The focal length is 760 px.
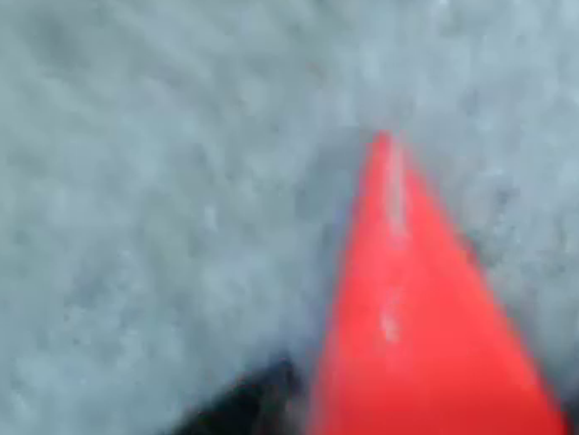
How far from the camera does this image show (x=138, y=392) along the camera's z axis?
115mm

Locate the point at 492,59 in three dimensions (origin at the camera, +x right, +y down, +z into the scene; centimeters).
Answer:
(2.6, -2.0, 9.6)

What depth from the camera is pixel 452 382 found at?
0.348 ft

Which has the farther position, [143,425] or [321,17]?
[143,425]

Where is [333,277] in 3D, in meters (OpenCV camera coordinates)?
(0.006, 0.009, 0.108)

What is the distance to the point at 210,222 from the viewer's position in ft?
0.345

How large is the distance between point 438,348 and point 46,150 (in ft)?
0.195

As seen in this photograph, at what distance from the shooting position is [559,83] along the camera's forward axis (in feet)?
0.317

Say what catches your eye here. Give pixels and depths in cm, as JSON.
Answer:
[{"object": "red triangle", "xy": [418, 397], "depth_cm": 10.7}]

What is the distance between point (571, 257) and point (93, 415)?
0.075m

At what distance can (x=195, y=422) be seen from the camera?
0.358 feet

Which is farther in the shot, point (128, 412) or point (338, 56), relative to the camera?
point (128, 412)

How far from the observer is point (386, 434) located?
109 mm

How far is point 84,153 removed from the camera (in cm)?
10.2

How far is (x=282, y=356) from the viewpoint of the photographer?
11.3cm

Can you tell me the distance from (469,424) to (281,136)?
0.162 ft

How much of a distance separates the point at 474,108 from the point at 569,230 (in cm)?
2.3
